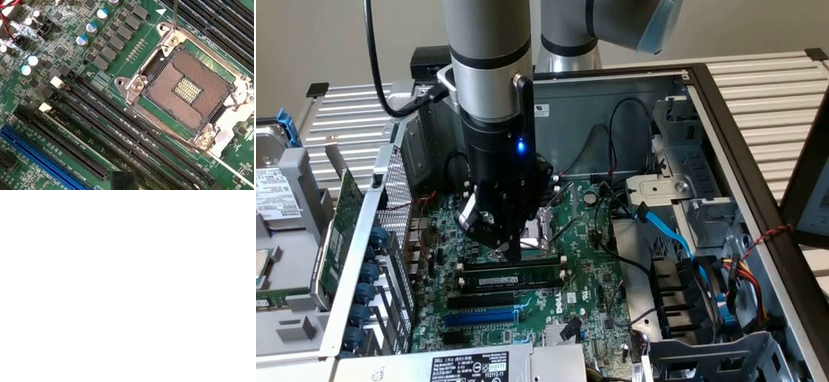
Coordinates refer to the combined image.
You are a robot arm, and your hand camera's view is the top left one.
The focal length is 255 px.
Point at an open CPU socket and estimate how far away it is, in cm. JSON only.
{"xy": [185, 88], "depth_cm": 20.9}
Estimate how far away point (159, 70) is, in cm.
20.5
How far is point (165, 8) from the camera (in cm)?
20.7
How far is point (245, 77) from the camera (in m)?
0.207
